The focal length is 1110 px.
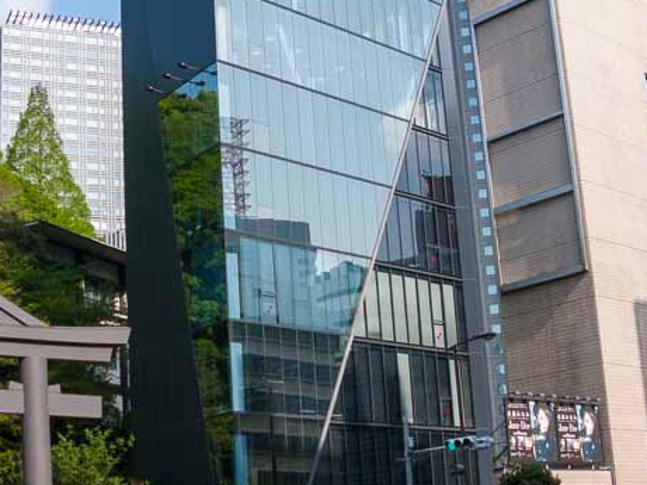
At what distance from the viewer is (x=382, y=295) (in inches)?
2053

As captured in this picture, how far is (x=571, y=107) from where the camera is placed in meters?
63.6

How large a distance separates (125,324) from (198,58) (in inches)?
685

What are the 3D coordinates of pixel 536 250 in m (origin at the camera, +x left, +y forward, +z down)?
(-12.17, 64.30, 0.46)

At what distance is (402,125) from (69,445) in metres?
23.6

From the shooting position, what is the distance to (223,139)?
47643 millimetres

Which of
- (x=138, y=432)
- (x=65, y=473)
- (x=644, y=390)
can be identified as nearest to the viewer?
(x=65, y=473)

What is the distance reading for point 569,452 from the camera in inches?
2106

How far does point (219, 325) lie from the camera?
45772mm

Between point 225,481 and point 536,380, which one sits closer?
point 225,481

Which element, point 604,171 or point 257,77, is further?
point 604,171

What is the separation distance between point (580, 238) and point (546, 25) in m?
12.9

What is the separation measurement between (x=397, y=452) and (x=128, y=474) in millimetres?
12388

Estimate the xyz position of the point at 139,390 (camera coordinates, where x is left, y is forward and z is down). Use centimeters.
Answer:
(842, 5038, 678)

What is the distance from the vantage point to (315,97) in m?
52.2

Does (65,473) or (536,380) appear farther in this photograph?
(536,380)

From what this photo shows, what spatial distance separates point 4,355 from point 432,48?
3210 centimetres

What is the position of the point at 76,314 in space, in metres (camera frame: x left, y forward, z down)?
(11.62, 51.72, 3.39)

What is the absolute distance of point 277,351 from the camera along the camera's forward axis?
46570mm

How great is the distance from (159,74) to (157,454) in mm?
17183

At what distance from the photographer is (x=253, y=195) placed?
47.8 metres

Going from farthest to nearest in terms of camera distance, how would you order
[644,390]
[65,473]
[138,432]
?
[644,390], [138,432], [65,473]

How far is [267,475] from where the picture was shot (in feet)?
147
